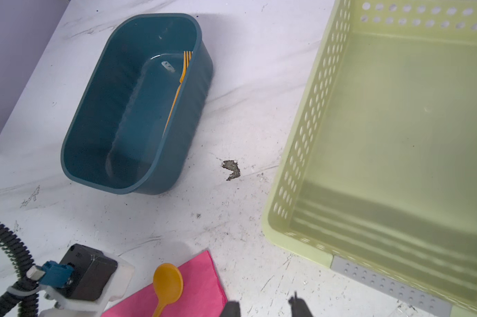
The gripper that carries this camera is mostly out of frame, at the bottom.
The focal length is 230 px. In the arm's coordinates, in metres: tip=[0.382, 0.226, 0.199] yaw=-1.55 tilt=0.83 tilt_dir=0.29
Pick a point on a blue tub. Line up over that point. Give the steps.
Blue tub: pixel (105, 121)
Where the gripper would land: (304, 279)
Gap right in the image ≈ -0.286 m
Gap up in the image ≈ 0.212 m
Image right, in the arm's axes = (cos(yaw), sin(yaw)) = (cos(-1.55), sin(-1.55)) = (0.021, -1.000)
Image up, in the arm's axes = (-sin(yaw), cos(yaw)) = (1.000, 0.021)
Move = gap right × image right + gap up × image up = -0.286 × (0.021, -1.000) + 0.212 × (1.000, 0.021) = (0.206, 0.290) m
New position = tip + move = (0.382, 0.226) + (0.206, 0.290) = (0.588, 0.516) m
Distance to move = √(0.206² + 0.290²) = 0.356 m
Lined up before moving (within 0.02 m)? 0.356 ≥ 0.02, so no
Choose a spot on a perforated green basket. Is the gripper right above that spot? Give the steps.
Perforated green basket: pixel (419, 128)
Where the gripper would land: (304, 279)
Gap right in the image ≈ 0.139 m
Gap up in the image ≈ 0.150 m
Image right, in the arm's axes = (cos(yaw), sin(yaw)) = (cos(-1.55), sin(-1.55)) = (0.021, -1.000)
Image up, in the arm's axes = (-sin(yaw), cos(yaw)) = (1.000, 0.021)
Move = gap right × image right + gap up × image up = 0.139 × (0.021, -1.000) + 0.150 × (1.000, 0.021) = (0.153, -0.136) m
New position = tip + move = (0.382, 0.226) + (0.153, -0.136) = (0.535, 0.090) m
Distance to move = √(0.153² + (-0.136)²) = 0.205 m
Lined up (within 0.02 m)? 0.205 ≥ 0.02, so no
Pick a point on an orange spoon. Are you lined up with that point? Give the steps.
Orange spoon: pixel (168, 282)
Where the gripper would land: (304, 279)
Gap right in the image ≈ -0.163 m
Gap up in the image ≈ -0.005 m
Image right, in the arm's axes = (cos(yaw), sin(yaw)) = (cos(-1.55), sin(-1.55)) = (0.021, -1.000)
Image up, in the arm's axes = (-sin(yaw), cos(yaw)) = (1.000, 0.021)
Move = gap right × image right + gap up × image up = -0.163 × (0.021, -1.000) + (-0.005) × (1.000, 0.021) = (-0.008, 0.163) m
New position = tip + move = (0.382, 0.226) + (-0.008, 0.163) = (0.374, 0.389) m
Distance to move = √((-0.008)² + 0.163²) = 0.163 m
Lined up (within 0.02 m)? 0.163 ≥ 0.02, so no
